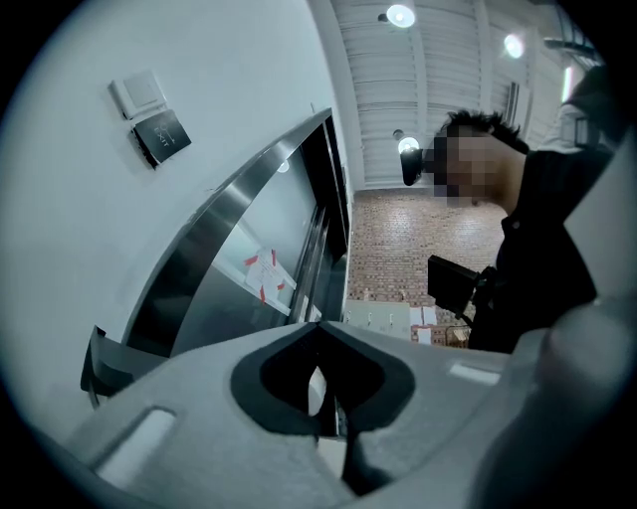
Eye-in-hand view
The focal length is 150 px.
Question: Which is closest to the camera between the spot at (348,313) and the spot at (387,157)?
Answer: spot at (348,313)

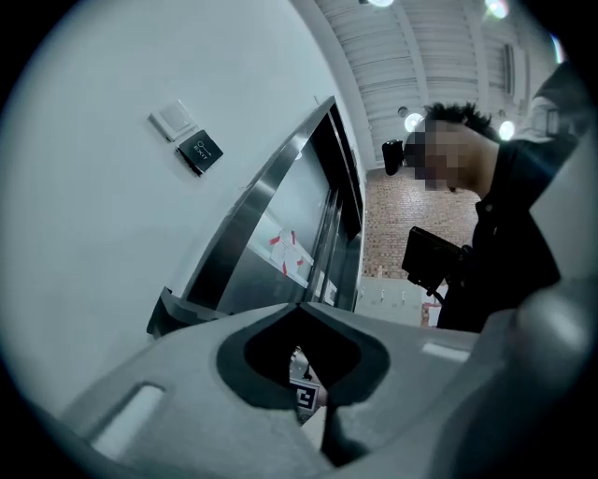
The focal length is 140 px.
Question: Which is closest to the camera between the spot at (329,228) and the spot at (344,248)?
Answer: spot at (329,228)

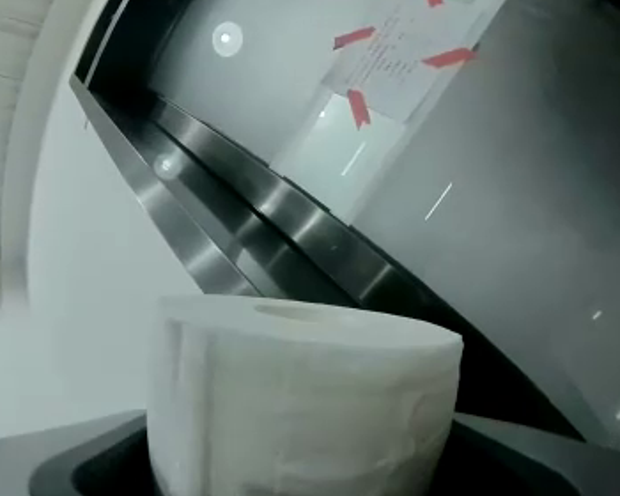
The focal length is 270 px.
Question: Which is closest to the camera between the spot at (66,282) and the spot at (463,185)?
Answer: spot at (463,185)

